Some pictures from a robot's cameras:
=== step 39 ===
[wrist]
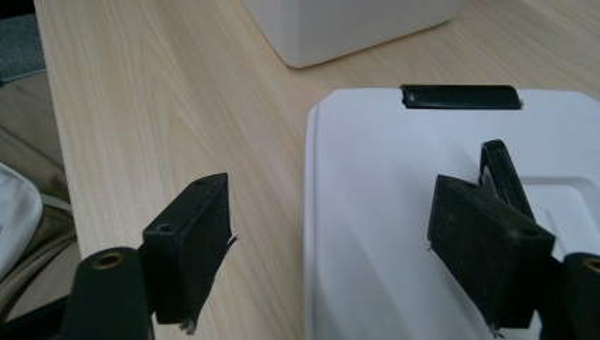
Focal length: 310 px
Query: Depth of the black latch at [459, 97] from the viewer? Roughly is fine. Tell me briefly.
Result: Depth: 179 mm.
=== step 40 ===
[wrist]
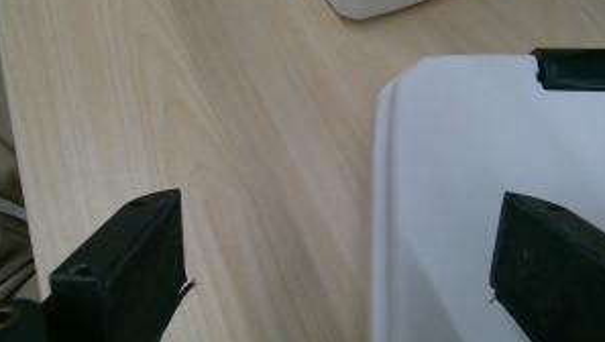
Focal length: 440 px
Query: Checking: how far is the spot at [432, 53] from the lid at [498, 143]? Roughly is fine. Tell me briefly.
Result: Around 70 mm, point to point.
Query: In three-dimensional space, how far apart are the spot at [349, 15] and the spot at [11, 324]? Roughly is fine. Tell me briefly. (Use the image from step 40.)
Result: About 183 mm, straight-line.
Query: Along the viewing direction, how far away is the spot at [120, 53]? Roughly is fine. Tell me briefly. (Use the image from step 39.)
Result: 239 mm from the camera.
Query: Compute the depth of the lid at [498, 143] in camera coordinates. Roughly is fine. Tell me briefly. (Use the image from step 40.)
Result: Roughly 148 mm.
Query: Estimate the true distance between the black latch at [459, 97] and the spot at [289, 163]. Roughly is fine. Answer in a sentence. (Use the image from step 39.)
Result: It's about 107 mm.
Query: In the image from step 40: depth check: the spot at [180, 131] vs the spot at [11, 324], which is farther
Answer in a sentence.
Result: It's the spot at [180, 131].
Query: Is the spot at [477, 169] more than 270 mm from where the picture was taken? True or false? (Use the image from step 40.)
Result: false
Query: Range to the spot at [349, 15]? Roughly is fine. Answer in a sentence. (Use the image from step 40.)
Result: The spot at [349, 15] sits about 204 mm away.
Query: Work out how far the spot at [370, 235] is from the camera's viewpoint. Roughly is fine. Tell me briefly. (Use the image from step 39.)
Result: 141 mm, roughly.
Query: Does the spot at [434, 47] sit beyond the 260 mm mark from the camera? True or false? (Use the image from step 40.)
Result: false
